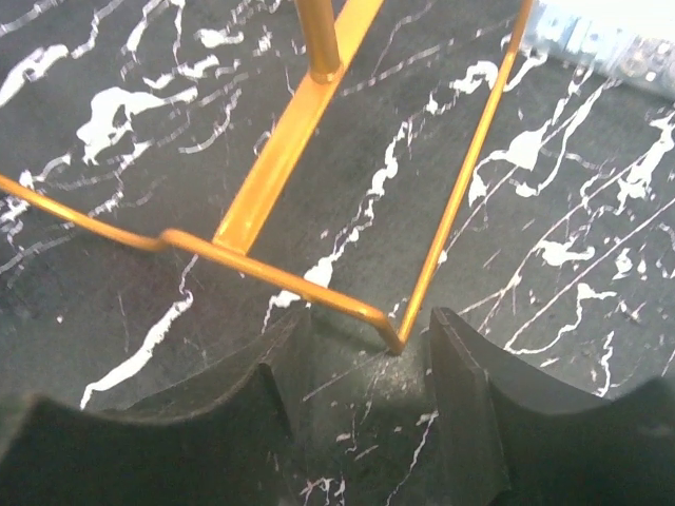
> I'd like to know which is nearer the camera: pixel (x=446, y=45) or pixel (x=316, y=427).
Pixel (x=316, y=427).
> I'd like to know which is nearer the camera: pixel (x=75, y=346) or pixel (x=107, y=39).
Pixel (x=75, y=346).
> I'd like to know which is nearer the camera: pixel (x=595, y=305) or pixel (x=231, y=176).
Pixel (x=595, y=305).
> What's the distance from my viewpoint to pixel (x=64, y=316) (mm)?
188 mm.
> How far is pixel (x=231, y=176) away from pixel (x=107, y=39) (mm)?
106 mm.
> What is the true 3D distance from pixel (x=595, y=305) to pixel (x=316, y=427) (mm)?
115 mm.
